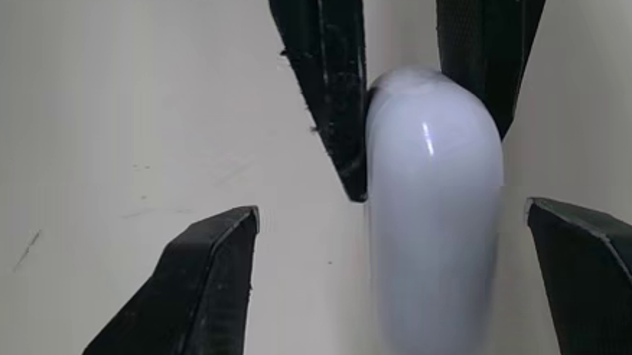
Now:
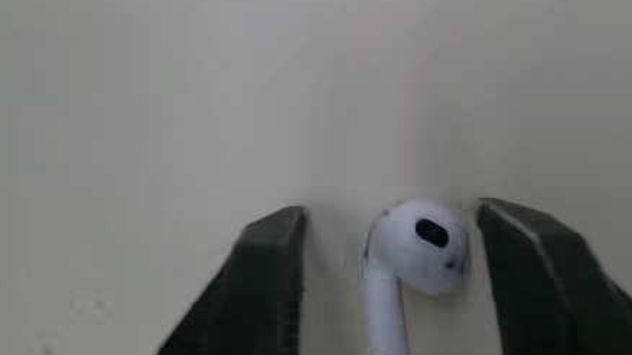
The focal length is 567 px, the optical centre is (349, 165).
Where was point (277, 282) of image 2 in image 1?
on the gripper
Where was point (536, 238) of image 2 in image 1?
on the gripper
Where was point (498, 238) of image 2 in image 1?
on the gripper
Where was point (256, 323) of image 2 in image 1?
on the gripper
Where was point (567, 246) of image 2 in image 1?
on the gripper
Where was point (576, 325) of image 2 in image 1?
on the gripper
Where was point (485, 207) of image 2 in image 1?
on the gripper
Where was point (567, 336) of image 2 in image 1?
on the gripper
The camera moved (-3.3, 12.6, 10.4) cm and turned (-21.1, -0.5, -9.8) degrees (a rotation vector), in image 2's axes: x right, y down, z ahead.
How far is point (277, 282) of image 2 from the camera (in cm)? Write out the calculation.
In image 1: it moves with the camera, so can't triangulate
Estimated depth ≈ 7.4 cm
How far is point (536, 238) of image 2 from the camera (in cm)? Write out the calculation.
In image 1: it moves with the camera, so can't triangulate
Estimated depth ≈ 7.7 cm
